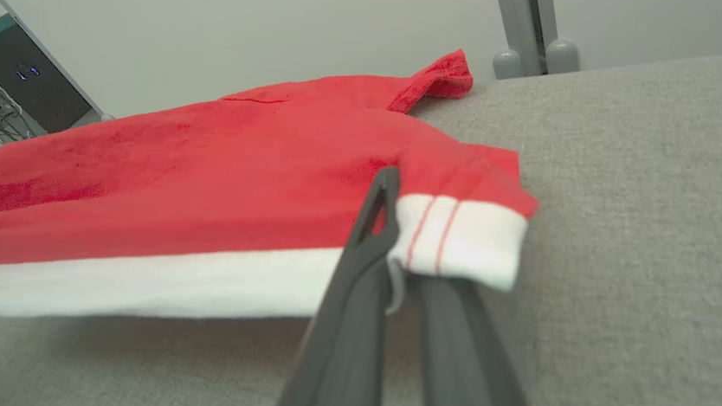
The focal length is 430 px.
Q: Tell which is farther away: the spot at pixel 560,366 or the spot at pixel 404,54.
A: The spot at pixel 404,54
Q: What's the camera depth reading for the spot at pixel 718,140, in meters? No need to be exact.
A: 0.17 m
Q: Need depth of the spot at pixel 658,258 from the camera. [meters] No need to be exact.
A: 0.15 m
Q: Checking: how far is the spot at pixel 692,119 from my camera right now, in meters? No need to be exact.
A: 0.19 m
